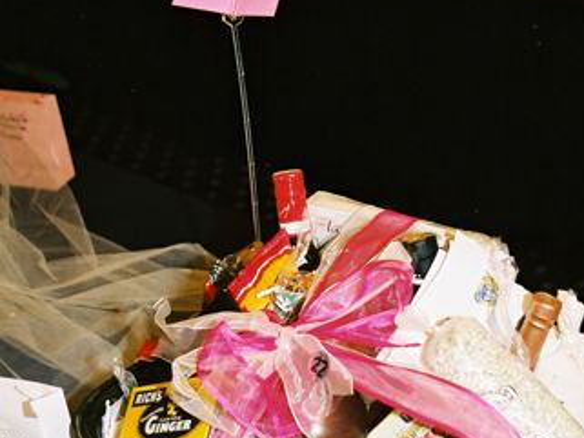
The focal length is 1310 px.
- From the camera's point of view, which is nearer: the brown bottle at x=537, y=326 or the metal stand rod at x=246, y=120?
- The brown bottle.
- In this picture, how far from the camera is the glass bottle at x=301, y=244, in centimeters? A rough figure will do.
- 124 centimeters.
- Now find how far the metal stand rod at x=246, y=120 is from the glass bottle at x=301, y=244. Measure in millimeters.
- 177 millimeters.
